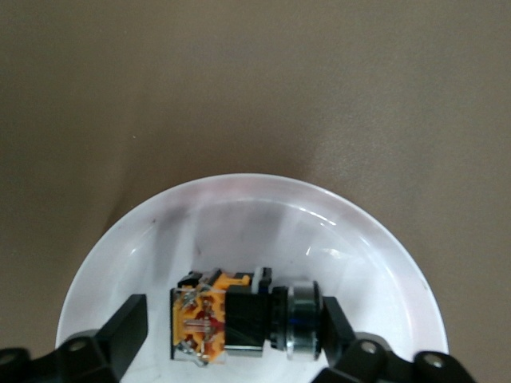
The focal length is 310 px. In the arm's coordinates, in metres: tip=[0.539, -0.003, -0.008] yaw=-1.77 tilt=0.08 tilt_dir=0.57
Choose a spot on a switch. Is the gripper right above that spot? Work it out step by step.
Switch: at (240, 320)
Going straight down, the gripper lands at: (237, 305)
Offset right in the image ≈ 0.005 m
Offset up in the image ≈ 0.006 m, ignoring height (the point only appears below the landing spot because of the viewpoint)
Image right, in the arm's axes = (cos(yaw), sin(yaw)) = (cos(-1.77), sin(-1.77)) = (-0.198, -0.980)
Image up, in the arm's axes = (-sin(yaw), cos(yaw)) = (0.980, -0.198)
Move = offset right · image right + offset up · image up = 0.005 · (-0.198, -0.980) + 0.006 · (0.980, -0.198) = (0.005, -0.006) m
Goal = tip + move = (0.539, -0.003) + (0.005, -0.006) = (0.544, -0.009) m
Distance to move = √(0.005² + (-0.006)²) = 0.008 m
Lined up (within 0.02 m)? 0.008 < 0.02, so yes
